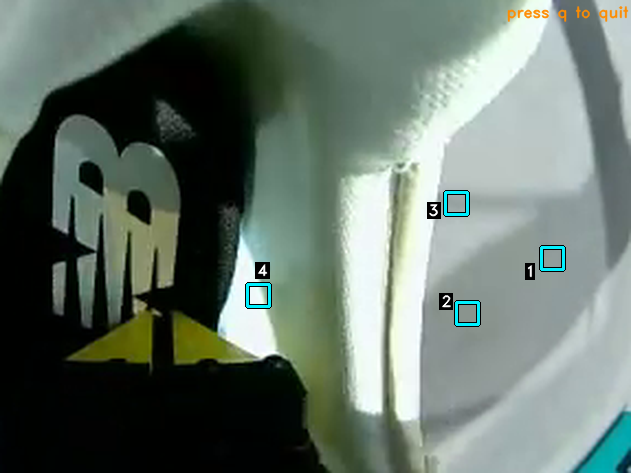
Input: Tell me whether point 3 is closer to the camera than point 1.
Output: Yes.
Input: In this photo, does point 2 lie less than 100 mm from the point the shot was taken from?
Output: No.
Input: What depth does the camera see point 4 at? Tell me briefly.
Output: Approximately 151 mm.
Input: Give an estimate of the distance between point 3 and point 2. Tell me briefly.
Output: About 56 mm, straight-line.
